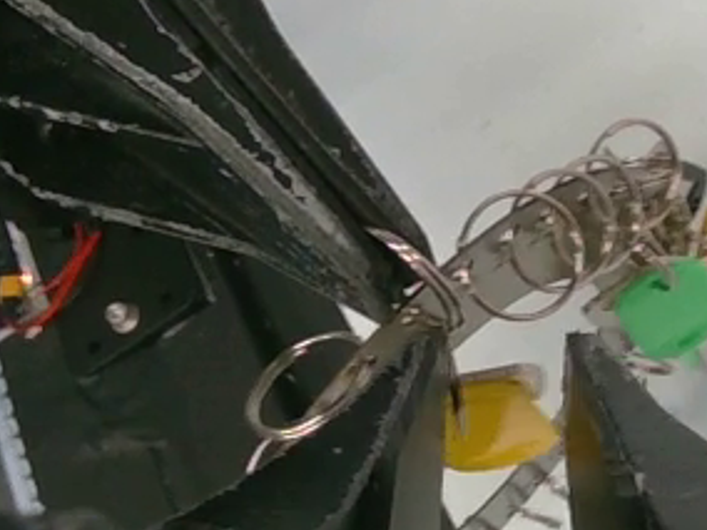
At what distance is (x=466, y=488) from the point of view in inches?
14.59

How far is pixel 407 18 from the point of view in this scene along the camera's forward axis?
1.533ft

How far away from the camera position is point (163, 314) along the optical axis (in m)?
0.459

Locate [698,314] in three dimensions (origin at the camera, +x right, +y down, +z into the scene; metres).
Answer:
(0.068, 0.010, 0.186)

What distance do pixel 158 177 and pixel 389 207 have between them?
0.047m

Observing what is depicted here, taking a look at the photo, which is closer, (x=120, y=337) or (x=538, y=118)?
(x=538, y=118)

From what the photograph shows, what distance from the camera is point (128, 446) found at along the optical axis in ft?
1.477

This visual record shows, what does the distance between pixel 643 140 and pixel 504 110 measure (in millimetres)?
66

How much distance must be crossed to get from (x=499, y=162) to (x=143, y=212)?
26.2cm

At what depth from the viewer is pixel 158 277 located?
18.38 inches

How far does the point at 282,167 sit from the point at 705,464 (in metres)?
0.078

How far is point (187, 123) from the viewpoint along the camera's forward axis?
149mm

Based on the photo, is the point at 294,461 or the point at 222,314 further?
the point at 222,314

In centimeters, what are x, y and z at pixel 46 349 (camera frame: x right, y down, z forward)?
(-14.2, 3.9, 48.6)

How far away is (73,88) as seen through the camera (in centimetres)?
16.8

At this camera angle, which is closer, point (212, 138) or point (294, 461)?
point (294, 461)

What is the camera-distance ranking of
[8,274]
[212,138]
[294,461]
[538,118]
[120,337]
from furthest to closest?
[8,274] → [120,337] → [538,118] → [212,138] → [294,461]

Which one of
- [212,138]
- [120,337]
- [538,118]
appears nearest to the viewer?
[212,138]

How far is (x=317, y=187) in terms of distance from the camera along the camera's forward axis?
14.7 cm

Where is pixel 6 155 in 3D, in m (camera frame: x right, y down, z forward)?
(-0.060, -0.019, 0.183)

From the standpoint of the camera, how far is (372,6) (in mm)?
479

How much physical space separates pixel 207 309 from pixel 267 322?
0.093ft
